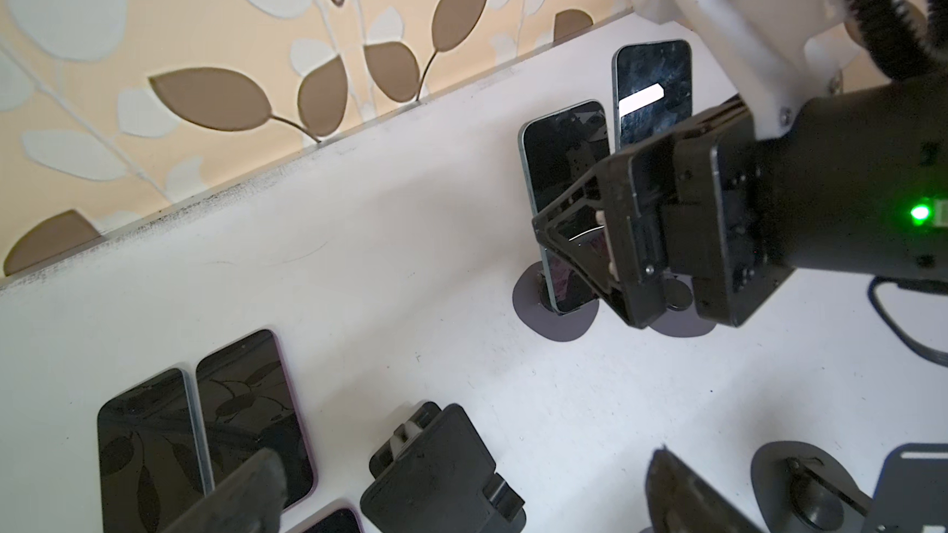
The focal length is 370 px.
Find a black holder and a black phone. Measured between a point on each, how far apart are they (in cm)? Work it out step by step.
Black holder: pixel (439, 503), depth ≈ 21.1 cm
Black phone: pixel (650, 67), depth ≈ 31.2 cm
Offset across the image ≈ 33.5 cm
Depth offset = 31.2 - 21.1 = 10.1 cm
Total distance = √(offset across the image² + depth offset²) = √(33.5² + 10.1²) = 35.0 cm
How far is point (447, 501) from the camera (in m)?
0.214
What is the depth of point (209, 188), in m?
0.472
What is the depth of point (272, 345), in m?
0.340
